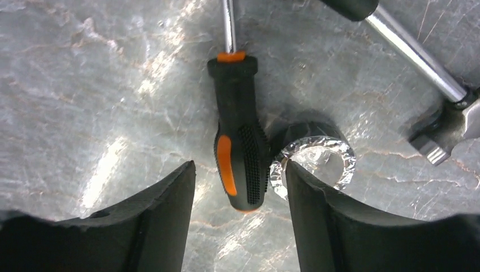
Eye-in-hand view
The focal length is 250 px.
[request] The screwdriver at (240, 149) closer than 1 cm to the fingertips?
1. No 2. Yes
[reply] 1. No
